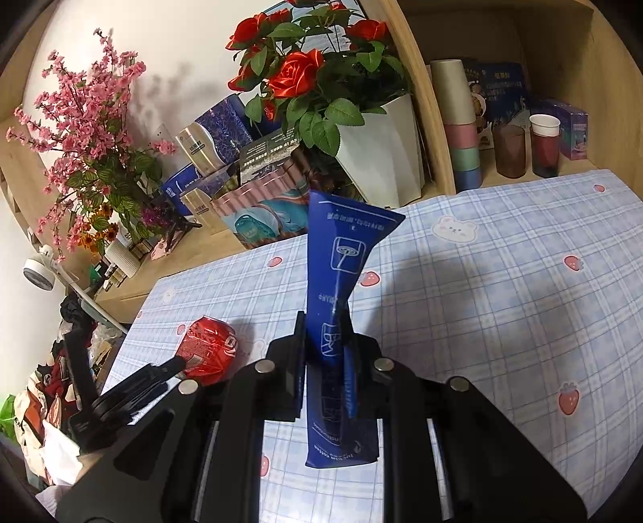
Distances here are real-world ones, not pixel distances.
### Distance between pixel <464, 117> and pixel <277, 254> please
That's roughly 392mm.

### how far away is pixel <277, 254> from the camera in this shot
Somewhere near 435mm.

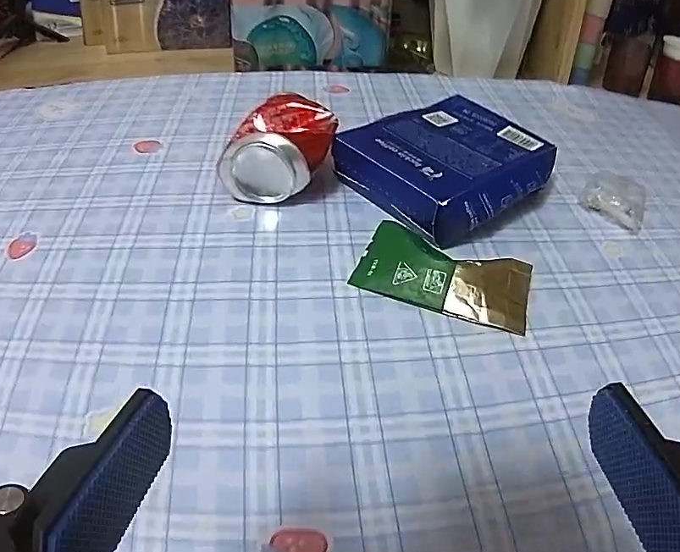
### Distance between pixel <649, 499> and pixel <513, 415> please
That's roughly 190mm.

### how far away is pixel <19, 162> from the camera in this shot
Somewhere near 429mm.

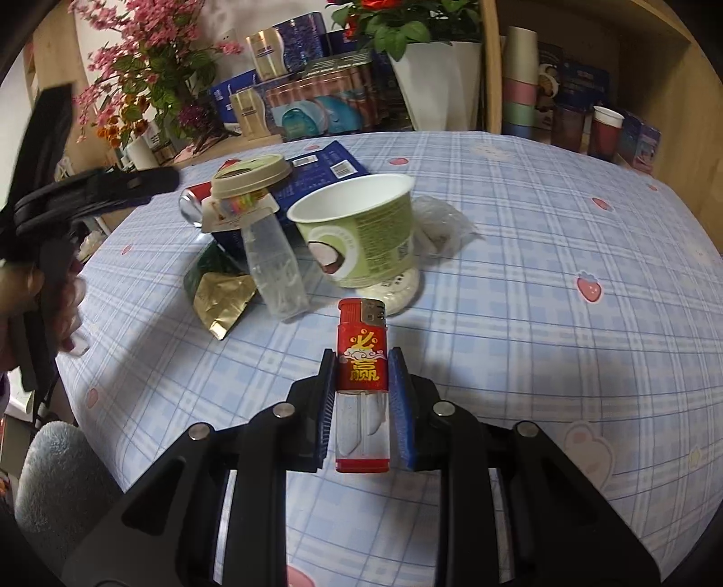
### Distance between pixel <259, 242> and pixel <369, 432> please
That's roughly 130mm.

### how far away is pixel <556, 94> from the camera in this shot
Somewhere near 393mm.

